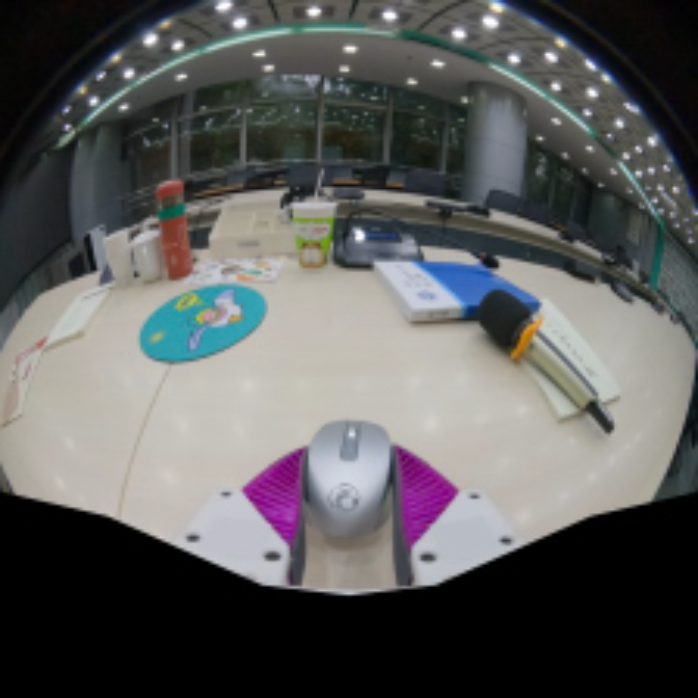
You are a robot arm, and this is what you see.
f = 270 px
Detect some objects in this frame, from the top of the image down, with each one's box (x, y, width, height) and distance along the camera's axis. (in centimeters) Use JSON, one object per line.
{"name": "red bottle", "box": [156, 181, 37, 99], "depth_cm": 39.9}
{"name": "green and white cup", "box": [293, 199, 44, 69], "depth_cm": 46.1}
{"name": "beige box", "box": [209, 199, 87, 60], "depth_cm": 59.4}
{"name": "white mug", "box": [131, 231, 34, 53], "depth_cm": 44.7}
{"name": "microphone with black foam", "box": [467, 249, 32, 19], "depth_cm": 53.4}
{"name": "sticker sheet", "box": [184, 256, 100, 31], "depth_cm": 52.7}
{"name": "blue and white book", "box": [374, 262, 165, 59], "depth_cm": 42.8}
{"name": "teal round mouse pad", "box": [140, 287, 128, 74], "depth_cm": 36.9}
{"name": "microphone with black foam", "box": [477, 290, 137, 143], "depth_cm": 33.0}

